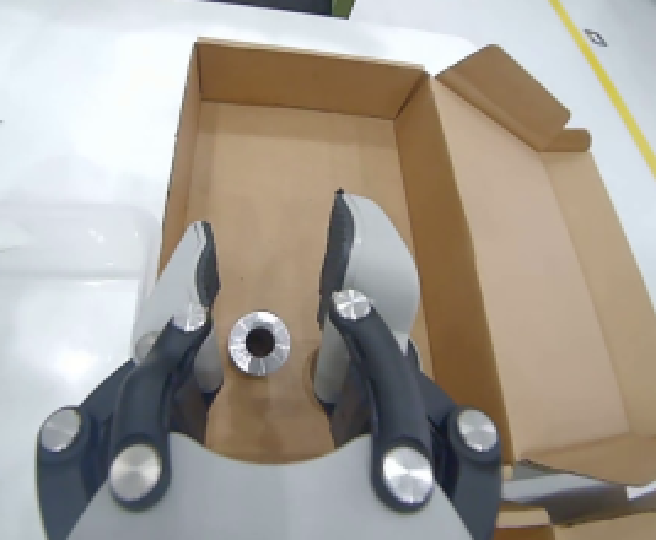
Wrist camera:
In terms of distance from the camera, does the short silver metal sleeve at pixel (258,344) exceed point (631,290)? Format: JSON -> {"result": false}
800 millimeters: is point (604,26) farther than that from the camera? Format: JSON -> {"result": true}
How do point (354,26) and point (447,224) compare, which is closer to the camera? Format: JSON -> {"result": "point (447,224)"}
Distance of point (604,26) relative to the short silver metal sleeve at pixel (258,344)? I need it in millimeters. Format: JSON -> {"result_mm": 2694}
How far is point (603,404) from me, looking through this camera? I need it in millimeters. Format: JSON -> {"result_mm": 334}
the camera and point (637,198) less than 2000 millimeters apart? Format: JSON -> {"result": true}
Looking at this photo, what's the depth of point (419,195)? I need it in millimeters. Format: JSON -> {"result_mm": 334}
